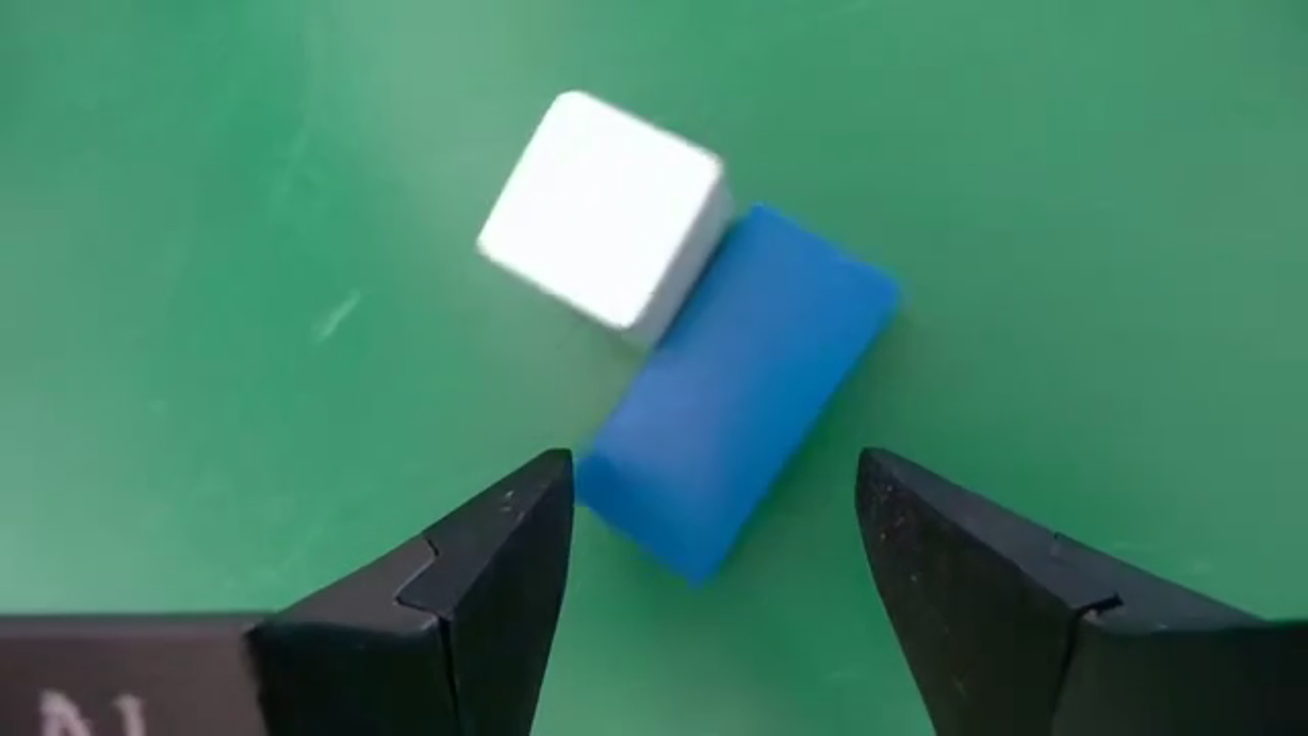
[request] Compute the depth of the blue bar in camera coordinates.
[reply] Roughly 4.4 inches from the viewpoint.
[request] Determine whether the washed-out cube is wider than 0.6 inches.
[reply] Yes.
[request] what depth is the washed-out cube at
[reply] I'd estimate 4.0 inches.
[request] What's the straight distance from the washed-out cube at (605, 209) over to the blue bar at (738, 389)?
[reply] The distance is about 1.4 inches.
